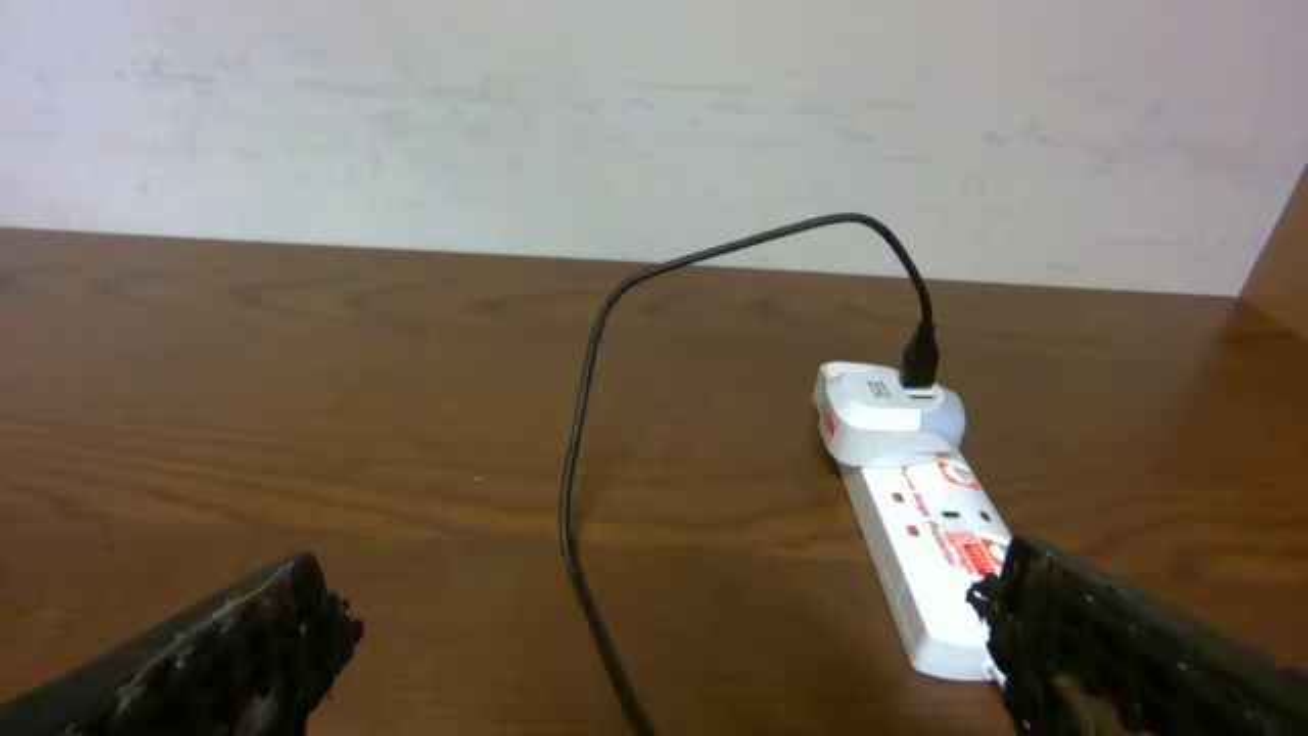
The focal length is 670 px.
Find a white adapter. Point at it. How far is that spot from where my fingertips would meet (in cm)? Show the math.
Where the fingertips would meet: at (646, 608), depth ≈ 9.5 cm
White adapter: at (937, 534), depth ≈ 29.9 cm
Forward = object depth - fingertip depth = 29.9 - 9.5 = 20.4 cm
Right of the fingertips ≈ 13.1 cm
Down from the fingertips ≈ 4.2 cm
Straight-line distance = sqrt(forward^2 + right^2 + down^2) = sqrt(20.4^2 + 13.1^2 + 4.2^2) = 24.6 cm
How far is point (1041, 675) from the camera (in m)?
0.085
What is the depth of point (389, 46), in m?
0.530
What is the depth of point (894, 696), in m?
0.254
